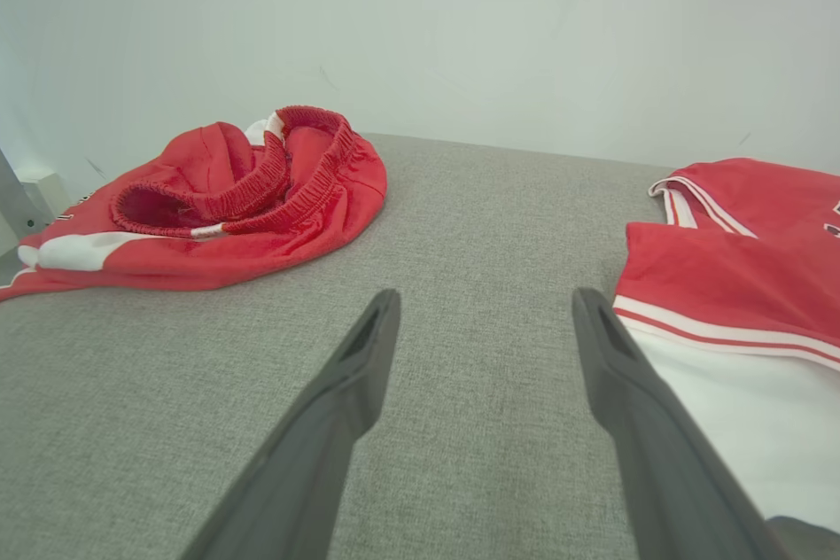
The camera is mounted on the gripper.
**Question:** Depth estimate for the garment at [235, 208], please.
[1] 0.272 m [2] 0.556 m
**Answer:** 1

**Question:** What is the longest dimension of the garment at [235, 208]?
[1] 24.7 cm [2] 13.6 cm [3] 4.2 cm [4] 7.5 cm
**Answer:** 1

